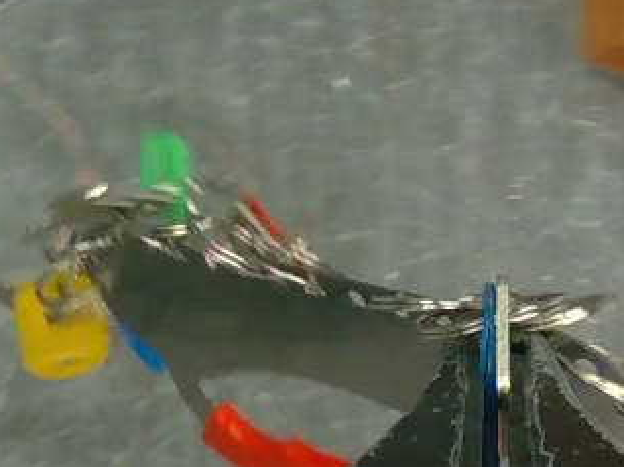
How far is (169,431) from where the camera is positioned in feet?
1.34

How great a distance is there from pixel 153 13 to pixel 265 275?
27.7 centimetres

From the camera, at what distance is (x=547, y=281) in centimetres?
53.2

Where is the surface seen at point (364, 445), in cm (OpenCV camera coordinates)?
(2.8, 11.0, 45.6)

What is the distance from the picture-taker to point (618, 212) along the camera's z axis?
57.1 centimetres

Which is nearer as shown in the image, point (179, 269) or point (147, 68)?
point (179, 269)

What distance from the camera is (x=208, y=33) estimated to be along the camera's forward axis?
0.44 m

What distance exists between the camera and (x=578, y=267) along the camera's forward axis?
1.792 ft

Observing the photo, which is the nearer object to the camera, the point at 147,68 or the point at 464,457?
the point at 464,457

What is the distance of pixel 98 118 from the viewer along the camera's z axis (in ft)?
1.34

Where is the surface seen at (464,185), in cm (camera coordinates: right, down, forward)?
(8.9, -2.8, 50.6)

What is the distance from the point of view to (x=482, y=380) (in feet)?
0.39

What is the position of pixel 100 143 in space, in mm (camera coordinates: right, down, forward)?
(-87, -39, 407)

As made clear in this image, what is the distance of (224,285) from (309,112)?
289 mm

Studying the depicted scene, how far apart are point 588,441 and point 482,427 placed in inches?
0.54

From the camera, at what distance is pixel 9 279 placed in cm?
38.4

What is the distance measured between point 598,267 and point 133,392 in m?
0.31

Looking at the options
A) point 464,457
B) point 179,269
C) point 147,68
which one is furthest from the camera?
point 147,68

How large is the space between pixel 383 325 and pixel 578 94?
1.447 ft

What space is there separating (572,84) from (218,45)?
9.57 inches

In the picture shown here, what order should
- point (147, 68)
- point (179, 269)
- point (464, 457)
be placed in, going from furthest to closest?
point (147, 68) > point (179, 269) > point (464, 457)

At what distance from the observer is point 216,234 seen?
17.9 cm
